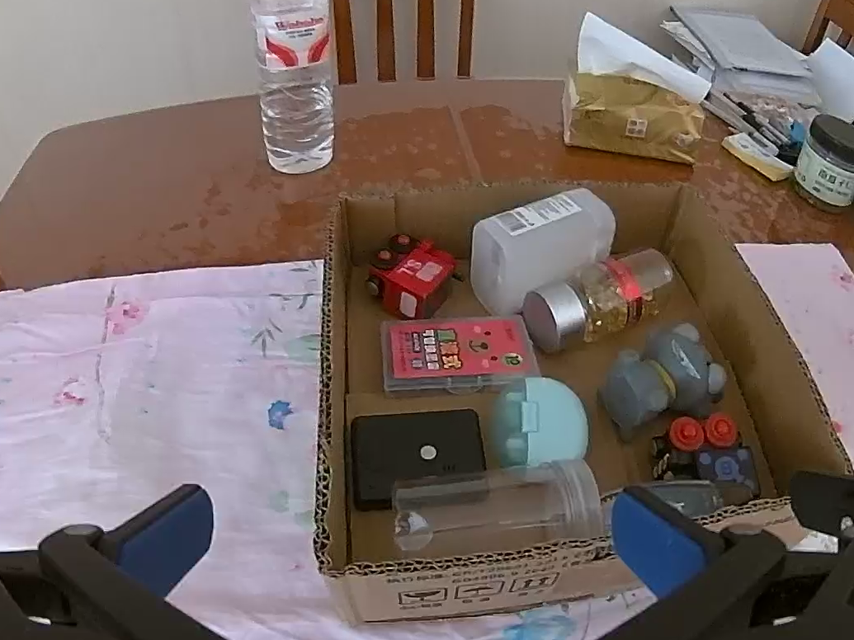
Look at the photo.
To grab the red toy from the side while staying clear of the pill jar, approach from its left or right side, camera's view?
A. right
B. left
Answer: B
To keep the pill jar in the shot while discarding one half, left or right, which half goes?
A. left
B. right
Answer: A
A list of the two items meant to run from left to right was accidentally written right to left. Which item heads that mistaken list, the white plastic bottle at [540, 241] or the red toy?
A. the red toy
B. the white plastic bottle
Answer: B
